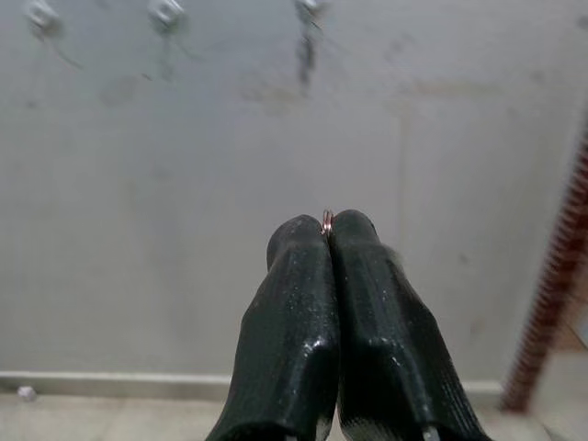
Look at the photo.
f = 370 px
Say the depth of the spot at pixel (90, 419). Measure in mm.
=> It's about 954 mm away.
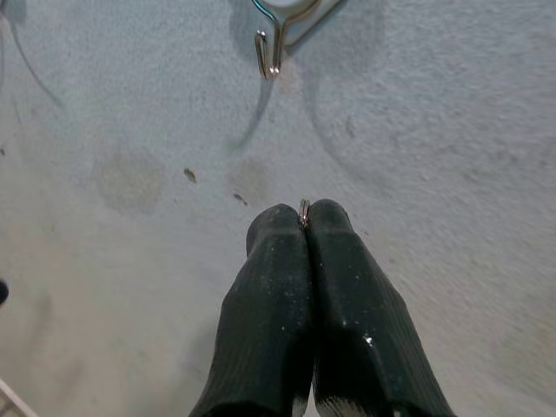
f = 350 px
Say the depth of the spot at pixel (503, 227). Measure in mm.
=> It's about 121 mm away.
